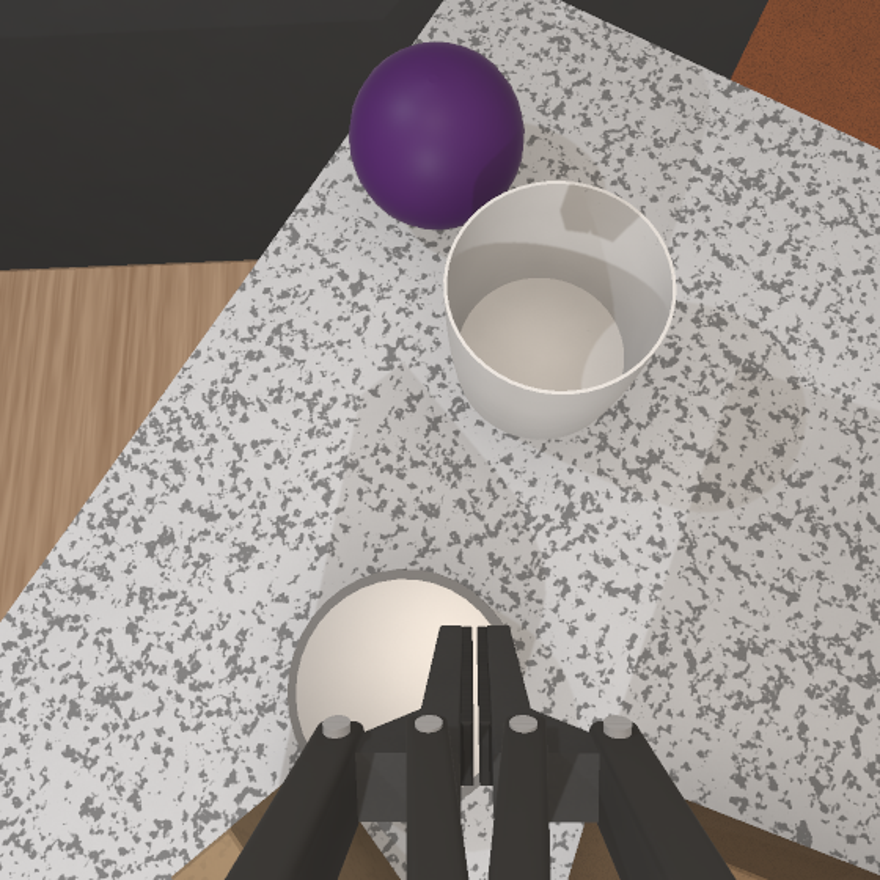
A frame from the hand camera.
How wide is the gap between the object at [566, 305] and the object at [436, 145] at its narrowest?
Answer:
around 1.9 cm
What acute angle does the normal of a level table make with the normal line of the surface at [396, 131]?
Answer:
around 37°
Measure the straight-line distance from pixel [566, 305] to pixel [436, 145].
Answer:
around 9.1 cm
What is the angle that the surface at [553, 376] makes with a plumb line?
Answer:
around 90°
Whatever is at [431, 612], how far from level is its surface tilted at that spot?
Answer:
around 0°
